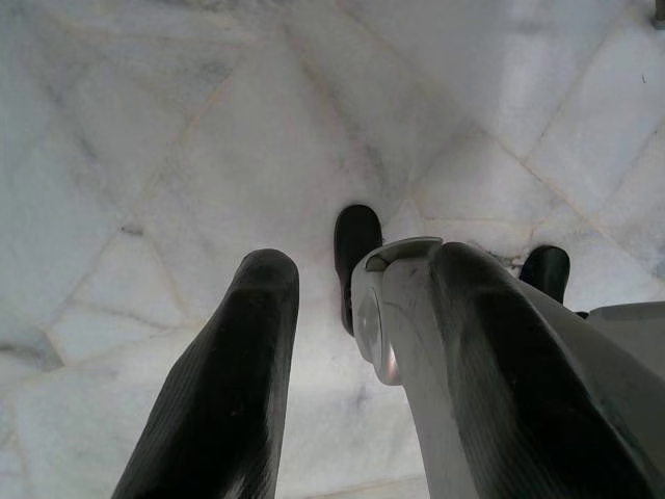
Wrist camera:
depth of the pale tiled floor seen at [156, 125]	23.2 inches
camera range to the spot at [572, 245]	25.4 inches
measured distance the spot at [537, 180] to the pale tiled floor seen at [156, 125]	22.2 inches
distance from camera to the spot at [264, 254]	3.8 inches
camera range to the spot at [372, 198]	24.3 inches
